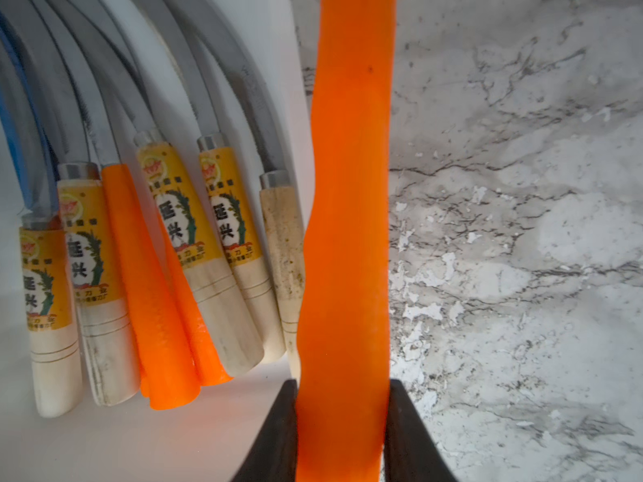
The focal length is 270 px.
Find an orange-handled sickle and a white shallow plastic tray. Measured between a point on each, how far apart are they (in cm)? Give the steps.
Orange-handled sickle: at (163, 349), depth ~ 17.0 cm
White shallow plastic tray: at (123, 445), depth ~ 18.4 cm
Offset across the image ~ 7.5 cm
Depth offset = 18.4 - 17.0 = 1.4 cm
Distance = sqrt(offset across the image**2 + depth offset**2) = sqrt(7.5**2 + 1.4**2) = 7.6 cm
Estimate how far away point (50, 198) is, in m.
0.167
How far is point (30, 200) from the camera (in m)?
0.166
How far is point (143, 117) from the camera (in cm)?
15.5
